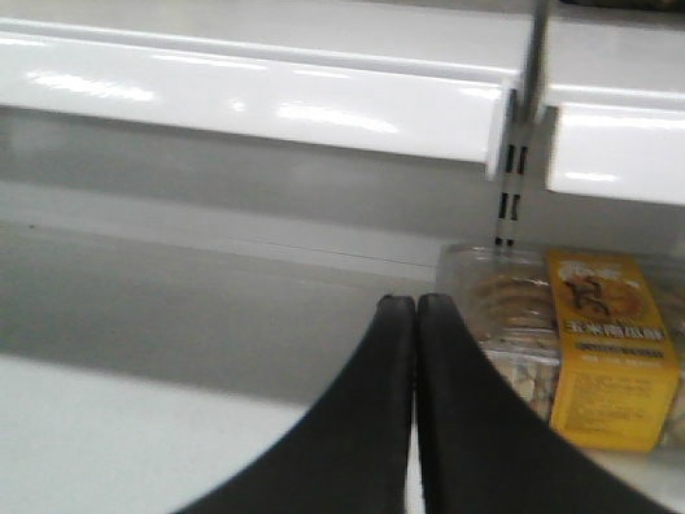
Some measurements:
The true width of the yellow label near (620,370) is 7.3 centimeters.
The estimated length of the yellow label near (620,370) is 15.4 centimeters.
Relative to the camera, the yellow label near (620,370) sits at a depth of 41.0 centimeters.
